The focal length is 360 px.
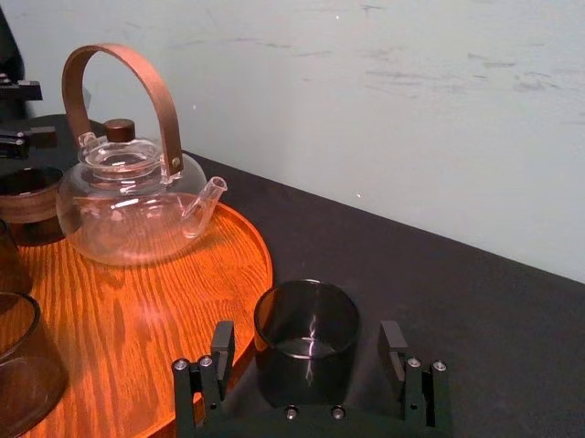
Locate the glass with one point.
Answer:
(306, 337)

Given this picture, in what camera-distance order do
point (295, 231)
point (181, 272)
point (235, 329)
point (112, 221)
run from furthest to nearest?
point (295, 231) > point (181, 272) > point (112, 221) > point (235, 329)

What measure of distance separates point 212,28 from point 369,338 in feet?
1.448

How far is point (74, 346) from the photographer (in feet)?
0.855

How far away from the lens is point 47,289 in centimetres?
31.0

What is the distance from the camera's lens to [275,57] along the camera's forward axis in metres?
0.445

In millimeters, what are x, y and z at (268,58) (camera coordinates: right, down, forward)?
(-33, -210, 452)

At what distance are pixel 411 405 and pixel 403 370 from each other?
0.015m

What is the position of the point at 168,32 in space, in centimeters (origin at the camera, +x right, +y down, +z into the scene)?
(-18.7, -28.7, 53.1)

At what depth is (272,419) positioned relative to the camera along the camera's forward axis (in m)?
0.121

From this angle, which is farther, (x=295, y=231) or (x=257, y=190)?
(x=257, y=190)

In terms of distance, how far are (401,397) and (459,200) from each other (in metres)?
0.293

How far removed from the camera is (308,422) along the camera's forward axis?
11.9 cm

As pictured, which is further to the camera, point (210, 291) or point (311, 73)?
point (311, 73)

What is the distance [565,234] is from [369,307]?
20.9 centimetres

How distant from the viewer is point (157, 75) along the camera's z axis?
0.286 m

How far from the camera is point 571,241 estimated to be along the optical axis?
1.124 feet

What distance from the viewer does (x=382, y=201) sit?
443 millimetres
